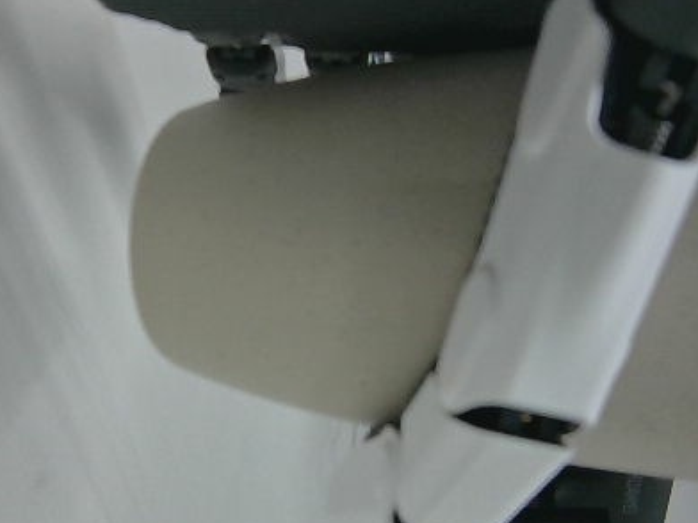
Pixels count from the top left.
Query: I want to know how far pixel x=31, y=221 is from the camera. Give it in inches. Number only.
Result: 9.5
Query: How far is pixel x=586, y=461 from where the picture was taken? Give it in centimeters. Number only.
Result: 12.5
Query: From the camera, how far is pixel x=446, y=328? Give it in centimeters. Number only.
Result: 11.4
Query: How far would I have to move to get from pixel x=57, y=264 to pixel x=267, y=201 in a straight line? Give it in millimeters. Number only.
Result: 156
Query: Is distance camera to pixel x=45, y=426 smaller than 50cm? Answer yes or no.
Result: yes
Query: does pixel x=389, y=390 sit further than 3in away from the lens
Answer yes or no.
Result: yes
